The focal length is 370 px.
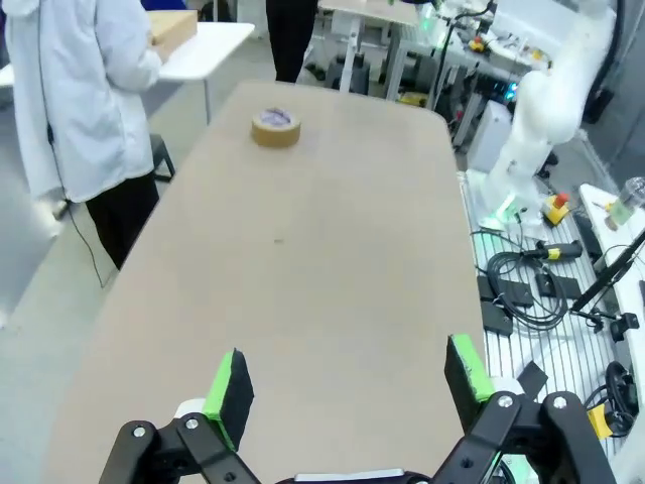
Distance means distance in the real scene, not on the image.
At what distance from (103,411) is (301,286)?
349 mm

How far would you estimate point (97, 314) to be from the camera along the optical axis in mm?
1380

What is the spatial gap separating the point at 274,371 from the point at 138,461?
1.339ft

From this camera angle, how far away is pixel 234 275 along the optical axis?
1.833 ft

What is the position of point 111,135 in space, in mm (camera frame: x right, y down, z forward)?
(-483, -254, 721)

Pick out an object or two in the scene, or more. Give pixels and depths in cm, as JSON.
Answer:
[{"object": "cardboard carton", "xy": [170, 25], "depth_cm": 99.4}]

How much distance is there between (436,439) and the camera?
0.430 metres

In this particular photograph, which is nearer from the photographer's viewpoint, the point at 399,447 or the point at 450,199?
the point at 399,447

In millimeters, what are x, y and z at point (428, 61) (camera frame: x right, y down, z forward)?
(850, -1452, 2534)

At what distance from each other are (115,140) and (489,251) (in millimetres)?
956

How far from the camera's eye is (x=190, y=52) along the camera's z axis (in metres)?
1.120

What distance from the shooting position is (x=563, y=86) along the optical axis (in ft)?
1.973

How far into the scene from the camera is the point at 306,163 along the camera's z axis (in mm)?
757

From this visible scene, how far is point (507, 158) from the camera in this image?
83.0 centimetres

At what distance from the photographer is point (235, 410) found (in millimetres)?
112

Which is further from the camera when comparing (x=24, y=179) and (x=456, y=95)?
(x=456, y=95)

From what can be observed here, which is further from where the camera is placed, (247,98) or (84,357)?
(247,98)

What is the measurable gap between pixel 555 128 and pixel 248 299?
70.8 cm
